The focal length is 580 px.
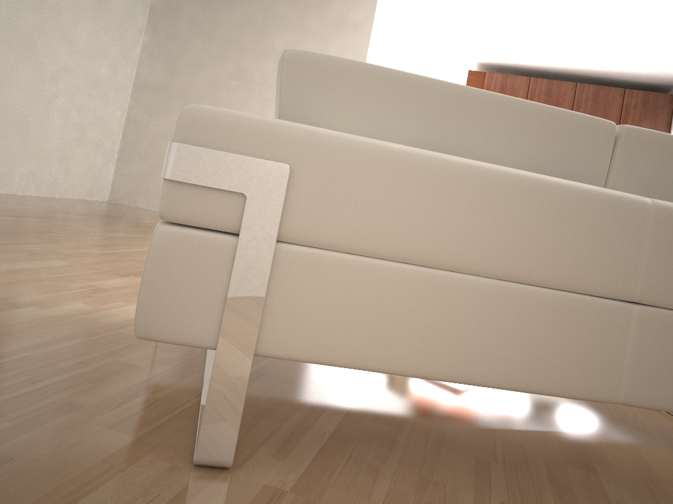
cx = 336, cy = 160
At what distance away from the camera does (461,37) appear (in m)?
7.33

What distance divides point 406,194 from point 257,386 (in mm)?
659

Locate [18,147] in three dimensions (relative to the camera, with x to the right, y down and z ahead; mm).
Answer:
(-2685, -107, 4853)

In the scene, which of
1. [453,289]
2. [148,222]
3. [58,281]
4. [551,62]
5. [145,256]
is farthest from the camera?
[551,62]

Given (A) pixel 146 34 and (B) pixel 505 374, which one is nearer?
(B) pixel 505 374

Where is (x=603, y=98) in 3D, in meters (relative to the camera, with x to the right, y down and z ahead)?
(3.63, -0.83, 7.82)

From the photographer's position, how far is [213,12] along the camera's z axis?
6.07 metres

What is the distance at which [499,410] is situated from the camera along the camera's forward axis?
4.94 feet

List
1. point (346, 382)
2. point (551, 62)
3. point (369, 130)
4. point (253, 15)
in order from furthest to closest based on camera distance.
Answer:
point (551, 62)
point (253, 15)
point (346, 382)
point (369, 130)

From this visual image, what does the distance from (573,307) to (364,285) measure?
0.39 meters

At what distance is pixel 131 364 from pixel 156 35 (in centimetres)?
540

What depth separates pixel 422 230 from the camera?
1.00 m

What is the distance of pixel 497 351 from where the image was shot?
1015 millimetres

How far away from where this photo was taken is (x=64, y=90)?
526 centimetres

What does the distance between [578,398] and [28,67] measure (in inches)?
196

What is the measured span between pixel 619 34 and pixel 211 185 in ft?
21.0

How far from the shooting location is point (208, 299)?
36.5 inches

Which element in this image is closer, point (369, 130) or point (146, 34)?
point (369, 130)

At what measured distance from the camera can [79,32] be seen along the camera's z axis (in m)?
5.32

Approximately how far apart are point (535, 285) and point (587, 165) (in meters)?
0.33

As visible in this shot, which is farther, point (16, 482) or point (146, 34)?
point (146, 34)

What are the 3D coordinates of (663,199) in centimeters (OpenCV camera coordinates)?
(71, 9, 126)

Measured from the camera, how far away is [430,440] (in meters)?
1.21
